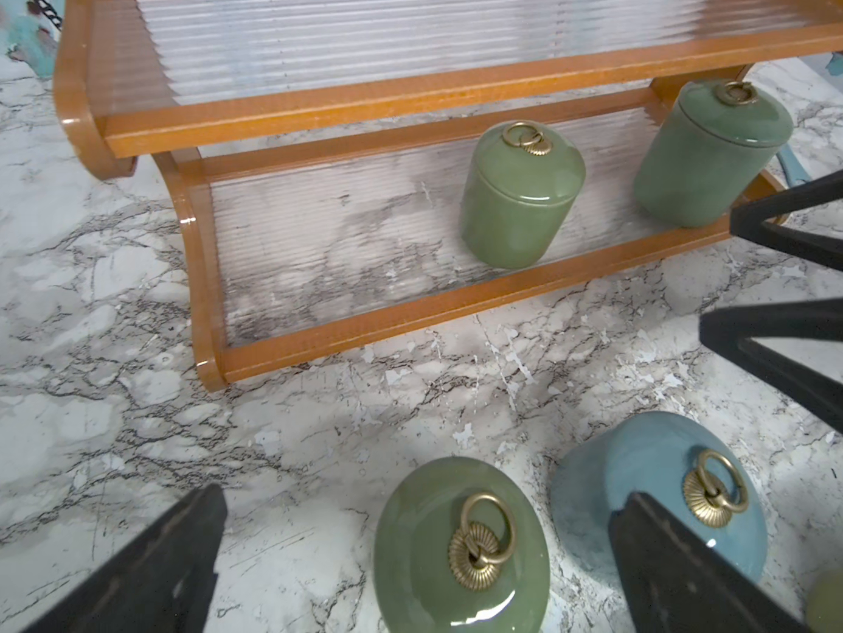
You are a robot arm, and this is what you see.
To line up with the end jar near 708,154, the gripper must shift right.
The green jar near 461,542 lies to the gripper's right.
The estimated depth of the green jar near 461,542 from the camera is 0.162 m.
Seen from the hand camera, aiming at the end jar near 708,154 calls for a shift up.
The end jar near 708,154 has a depth from the camera of 0.300 m.
